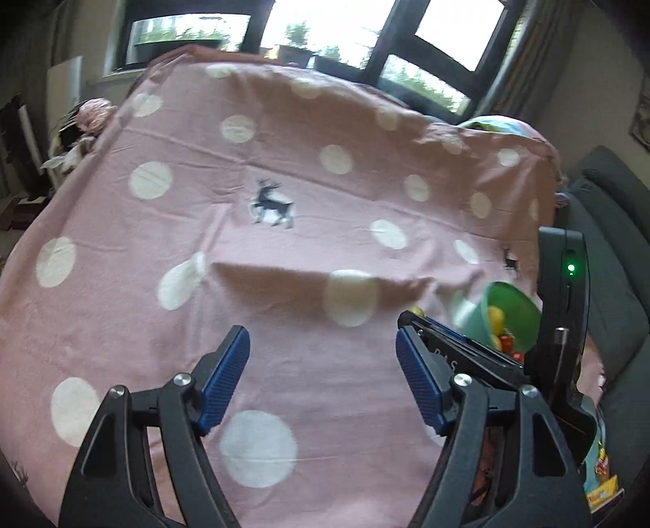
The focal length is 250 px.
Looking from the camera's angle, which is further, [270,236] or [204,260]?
[270,236]

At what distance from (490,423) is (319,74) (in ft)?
2.146

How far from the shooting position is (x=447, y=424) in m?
0.057

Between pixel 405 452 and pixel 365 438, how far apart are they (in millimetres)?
43

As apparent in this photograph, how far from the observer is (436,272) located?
1.226 ft

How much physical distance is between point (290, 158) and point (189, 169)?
180mm

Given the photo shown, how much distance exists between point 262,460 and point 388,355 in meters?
0.169

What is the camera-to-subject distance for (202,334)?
183 mm

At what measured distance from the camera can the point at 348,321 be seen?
270mm

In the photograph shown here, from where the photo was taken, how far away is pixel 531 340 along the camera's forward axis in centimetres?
29.4

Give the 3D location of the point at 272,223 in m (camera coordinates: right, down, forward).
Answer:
(-0.071, -0.057, 0.325)

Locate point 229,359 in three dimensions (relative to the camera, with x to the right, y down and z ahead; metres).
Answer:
(-0.039, 0.037, 0.090)

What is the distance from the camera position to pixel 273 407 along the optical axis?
0.610 ft

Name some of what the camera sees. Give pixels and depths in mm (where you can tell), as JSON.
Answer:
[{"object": "bowl", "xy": [518, 311], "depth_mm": 315}, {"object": "cloth-covered table", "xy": [284, 142], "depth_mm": 418}, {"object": "grey sofa", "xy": [609, 252]}]

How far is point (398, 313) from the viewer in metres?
0.292

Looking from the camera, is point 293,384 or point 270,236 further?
point 270,236

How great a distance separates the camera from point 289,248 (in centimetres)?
29.2

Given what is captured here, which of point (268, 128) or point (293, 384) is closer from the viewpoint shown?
point (293, 384)
